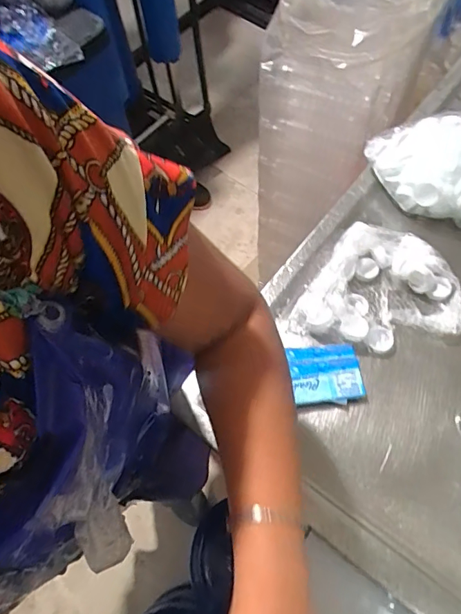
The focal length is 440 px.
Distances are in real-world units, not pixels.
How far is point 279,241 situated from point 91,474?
103.7cm

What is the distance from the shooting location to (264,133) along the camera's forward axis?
3.073 feet

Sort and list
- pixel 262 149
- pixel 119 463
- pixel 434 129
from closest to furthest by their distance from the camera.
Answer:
pixel 119 463 < pixel 434 129 < pixel 262 149

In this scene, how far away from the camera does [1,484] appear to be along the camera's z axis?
248 mm

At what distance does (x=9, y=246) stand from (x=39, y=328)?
0.143 feet

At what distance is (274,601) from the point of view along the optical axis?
264 millimetres

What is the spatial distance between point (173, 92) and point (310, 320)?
1.51 meters

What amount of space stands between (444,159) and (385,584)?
0.51 metres

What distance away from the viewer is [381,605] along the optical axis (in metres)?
0.45

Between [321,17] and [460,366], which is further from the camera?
[321,17]

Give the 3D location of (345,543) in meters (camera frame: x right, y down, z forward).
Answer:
(0.118, 0.241, 0.444)

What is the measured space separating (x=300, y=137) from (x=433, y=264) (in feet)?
1.49

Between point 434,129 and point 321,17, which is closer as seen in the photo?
point 434,129

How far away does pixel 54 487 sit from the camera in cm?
23.1

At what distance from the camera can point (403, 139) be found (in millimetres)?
611

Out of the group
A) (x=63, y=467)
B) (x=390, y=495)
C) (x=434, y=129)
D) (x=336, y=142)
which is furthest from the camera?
(x=336, y=142)

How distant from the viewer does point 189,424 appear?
1.660 ft

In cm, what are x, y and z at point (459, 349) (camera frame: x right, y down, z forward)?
(28.1, 5.2, 53.7)

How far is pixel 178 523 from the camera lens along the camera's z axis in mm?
1224

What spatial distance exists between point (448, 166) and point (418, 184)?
0.04m

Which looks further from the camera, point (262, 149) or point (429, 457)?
point (262, 149)

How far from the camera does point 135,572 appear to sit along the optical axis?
120.4 centimetres

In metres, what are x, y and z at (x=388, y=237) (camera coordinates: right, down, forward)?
(0.206, -0.090, 0.574)
